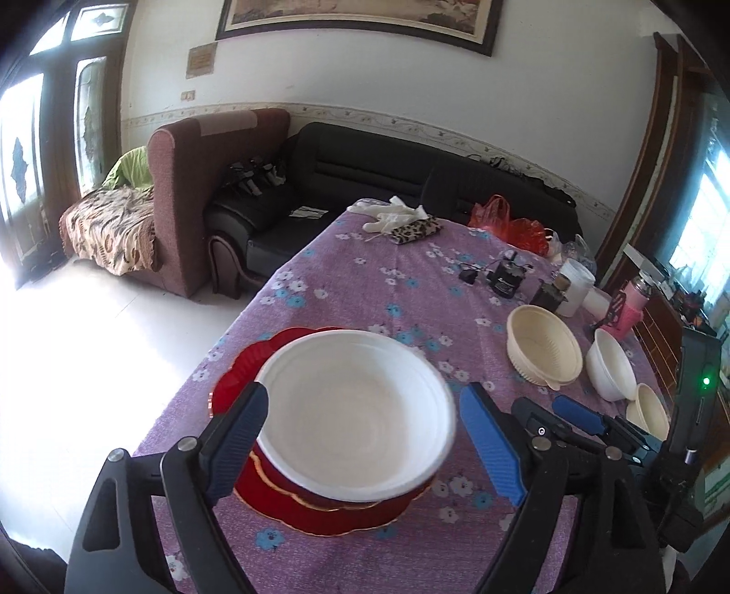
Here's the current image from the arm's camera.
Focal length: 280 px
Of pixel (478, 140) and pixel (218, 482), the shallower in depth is pixel (218, 482).
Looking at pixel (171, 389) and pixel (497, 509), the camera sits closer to pixel (497, 509).
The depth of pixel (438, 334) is 38.8 cm.
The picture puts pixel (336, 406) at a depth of 23.2 cm.
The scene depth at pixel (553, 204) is 129.0 cm.
